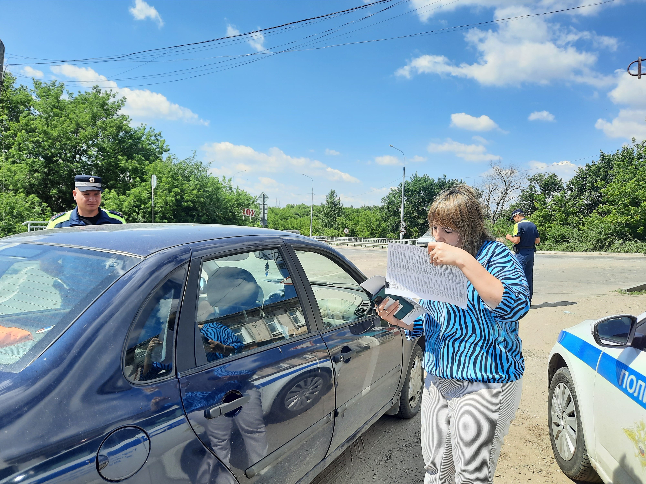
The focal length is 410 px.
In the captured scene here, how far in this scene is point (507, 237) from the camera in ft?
24.4

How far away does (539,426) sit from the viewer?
353 cm

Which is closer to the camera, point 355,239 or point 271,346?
point 271,346

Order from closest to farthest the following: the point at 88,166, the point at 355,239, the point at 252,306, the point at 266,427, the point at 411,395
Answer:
the point at 266,427, the point at 252,306, the point at 411,395, the point at 88,166, the point at 355,239

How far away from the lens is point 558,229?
3641 cm

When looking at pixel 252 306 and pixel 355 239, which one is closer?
pixel 252 306

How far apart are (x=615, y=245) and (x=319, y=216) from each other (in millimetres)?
50900

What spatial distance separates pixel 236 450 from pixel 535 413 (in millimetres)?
3219

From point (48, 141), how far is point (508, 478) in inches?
1104

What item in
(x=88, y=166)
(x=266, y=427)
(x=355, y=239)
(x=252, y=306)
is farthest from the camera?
(x=355, y=239)

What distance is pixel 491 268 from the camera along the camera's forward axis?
66.8 inches

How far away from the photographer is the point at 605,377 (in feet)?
7.46

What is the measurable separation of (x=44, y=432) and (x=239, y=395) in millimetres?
696

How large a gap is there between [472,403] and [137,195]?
25.6m

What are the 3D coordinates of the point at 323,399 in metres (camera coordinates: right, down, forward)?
(0.00, 0.83, 2.18)

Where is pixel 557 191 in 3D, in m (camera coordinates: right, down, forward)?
(25.81, -5.58, 45.38)

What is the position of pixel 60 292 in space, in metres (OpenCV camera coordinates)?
(-1.01, 0.19, 1.59)

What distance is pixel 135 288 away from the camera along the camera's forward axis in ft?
4.88

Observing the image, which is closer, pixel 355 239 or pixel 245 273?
pixel 245 273

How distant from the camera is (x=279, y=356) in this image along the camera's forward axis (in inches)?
77.3

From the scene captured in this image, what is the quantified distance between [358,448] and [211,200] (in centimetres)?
2720

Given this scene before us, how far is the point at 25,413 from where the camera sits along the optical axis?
113 cm

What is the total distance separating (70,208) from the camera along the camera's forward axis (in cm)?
2614
